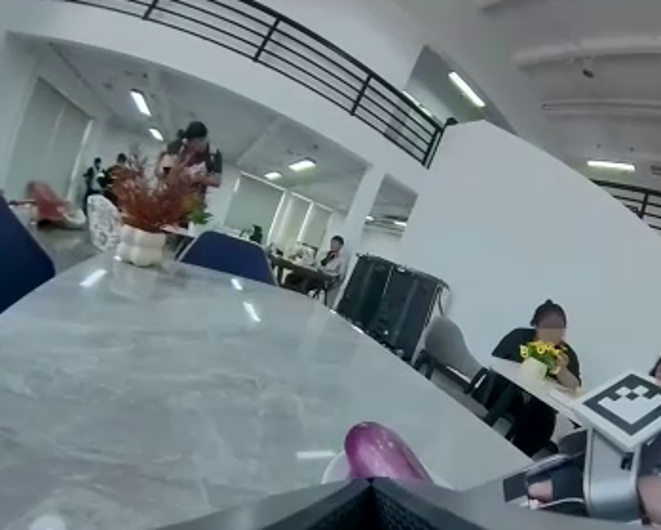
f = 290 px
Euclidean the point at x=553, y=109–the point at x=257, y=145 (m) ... 6.48
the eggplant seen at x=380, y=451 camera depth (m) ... 0.18
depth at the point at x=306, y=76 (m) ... 3.95
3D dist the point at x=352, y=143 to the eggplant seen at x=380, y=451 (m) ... 4.46
